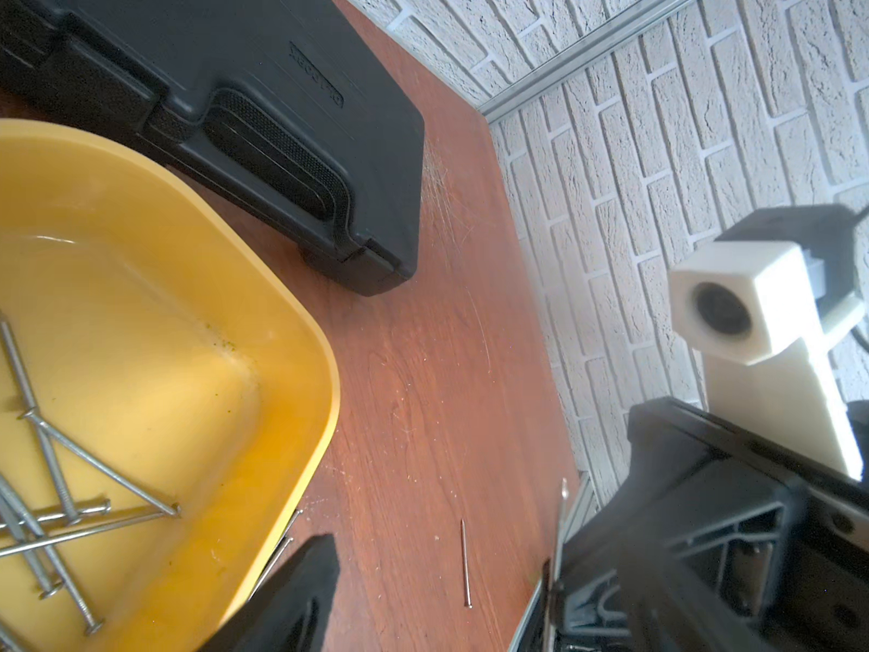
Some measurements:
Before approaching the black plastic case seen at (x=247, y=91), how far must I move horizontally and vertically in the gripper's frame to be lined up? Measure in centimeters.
Left 12.9 cm and up 11.0 cm.
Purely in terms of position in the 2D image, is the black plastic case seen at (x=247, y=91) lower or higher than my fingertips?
Higher.
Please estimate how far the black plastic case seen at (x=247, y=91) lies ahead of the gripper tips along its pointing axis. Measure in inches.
6.9 in.
